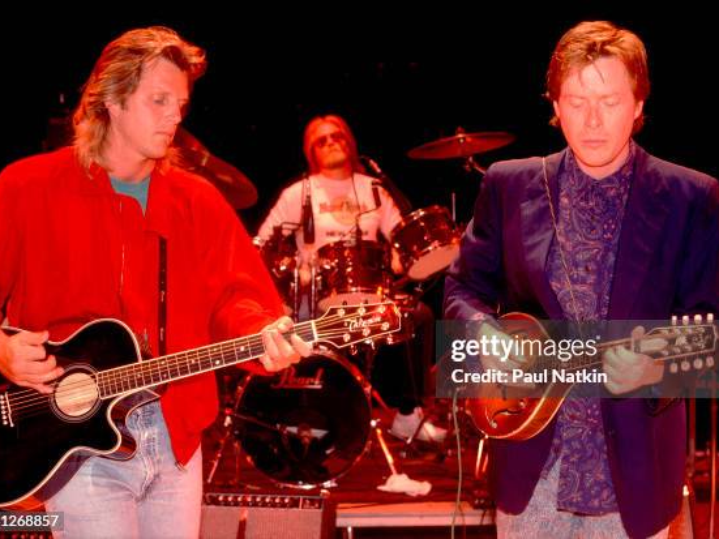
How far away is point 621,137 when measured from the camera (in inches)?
101

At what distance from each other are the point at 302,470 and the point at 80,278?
317 cm

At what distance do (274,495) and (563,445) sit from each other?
79.1 inches

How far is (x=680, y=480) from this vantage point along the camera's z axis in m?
2.52

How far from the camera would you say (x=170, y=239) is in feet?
9.92

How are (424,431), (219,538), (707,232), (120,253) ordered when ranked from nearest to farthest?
1. (707,232)
2. (120,253)
3. (219,538)
4. (424,431)

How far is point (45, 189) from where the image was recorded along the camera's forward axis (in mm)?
2949

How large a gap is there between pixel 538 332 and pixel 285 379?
3.40 metres

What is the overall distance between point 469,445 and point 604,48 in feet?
15.6

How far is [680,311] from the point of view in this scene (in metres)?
2.55

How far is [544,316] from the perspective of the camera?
2.62 metres

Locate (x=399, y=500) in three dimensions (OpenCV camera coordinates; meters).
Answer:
(0.24, 1.40, 5.42)

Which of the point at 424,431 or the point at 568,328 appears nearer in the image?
the point at 568,328

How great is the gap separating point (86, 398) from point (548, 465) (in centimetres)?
146

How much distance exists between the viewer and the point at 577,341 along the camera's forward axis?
2596 millimetres

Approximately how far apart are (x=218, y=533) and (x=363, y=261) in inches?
94.3

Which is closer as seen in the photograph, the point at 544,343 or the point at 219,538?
the point at 544,343

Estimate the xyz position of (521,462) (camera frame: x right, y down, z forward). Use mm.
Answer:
(460, 549, 2545)

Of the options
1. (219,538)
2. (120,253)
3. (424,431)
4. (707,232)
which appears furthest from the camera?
(424,431)

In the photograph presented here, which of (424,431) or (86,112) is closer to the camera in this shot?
(86,112)

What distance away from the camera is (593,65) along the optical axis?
8.48ft

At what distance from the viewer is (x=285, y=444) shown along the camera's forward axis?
18.9 ft

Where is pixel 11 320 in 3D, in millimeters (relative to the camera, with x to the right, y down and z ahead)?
(-1155, 169, 2977)
